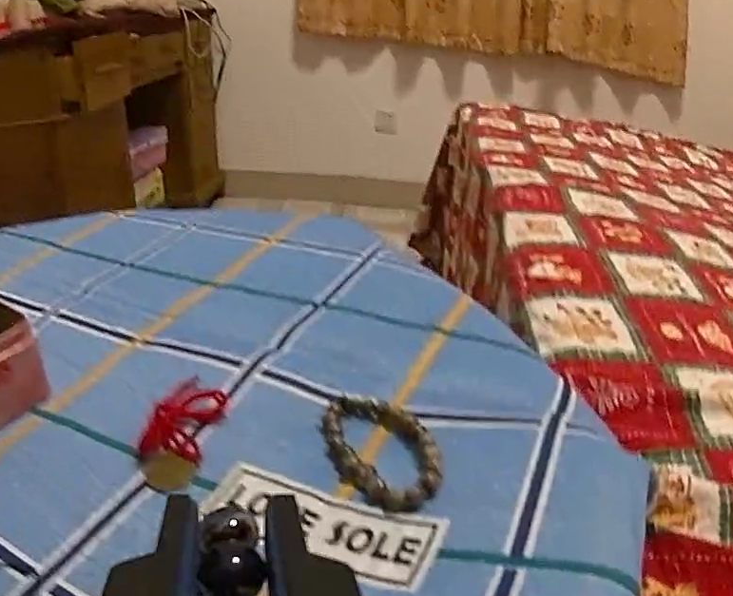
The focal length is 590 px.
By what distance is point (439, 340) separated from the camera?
0.34 meters

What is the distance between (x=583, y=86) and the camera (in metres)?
2.07

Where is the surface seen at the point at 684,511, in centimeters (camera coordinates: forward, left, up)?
(24.0, -16.0, -9.4)

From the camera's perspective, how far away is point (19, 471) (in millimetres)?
226

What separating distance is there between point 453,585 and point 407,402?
0.11m

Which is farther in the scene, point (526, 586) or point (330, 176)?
point (330, 176)

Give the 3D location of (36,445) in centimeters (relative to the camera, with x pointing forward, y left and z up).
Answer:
(24.4, 15.9, -7.1)

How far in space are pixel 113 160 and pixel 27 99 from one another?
0.32 meters

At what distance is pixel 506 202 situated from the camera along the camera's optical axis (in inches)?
25.85

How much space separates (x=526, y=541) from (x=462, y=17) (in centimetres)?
207.4

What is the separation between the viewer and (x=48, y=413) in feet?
0.87

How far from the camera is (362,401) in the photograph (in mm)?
280

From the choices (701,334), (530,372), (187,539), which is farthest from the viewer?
(701,334)

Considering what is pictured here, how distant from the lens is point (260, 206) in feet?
7.52

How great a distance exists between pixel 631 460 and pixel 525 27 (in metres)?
2.06

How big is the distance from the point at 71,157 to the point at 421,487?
4.050ft

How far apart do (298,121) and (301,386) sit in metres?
2.10

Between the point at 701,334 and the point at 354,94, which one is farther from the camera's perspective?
the point at 354,94

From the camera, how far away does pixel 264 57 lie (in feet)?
6.95

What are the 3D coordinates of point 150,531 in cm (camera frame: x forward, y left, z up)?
(20.8, 8.4, -9.4)

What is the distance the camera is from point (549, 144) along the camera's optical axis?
3.148 ft

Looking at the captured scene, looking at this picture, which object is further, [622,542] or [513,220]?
[513,220]

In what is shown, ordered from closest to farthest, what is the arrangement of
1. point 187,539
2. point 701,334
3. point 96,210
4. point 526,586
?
point 187,539 < point 526,586 < point 701,334 < point 96,210
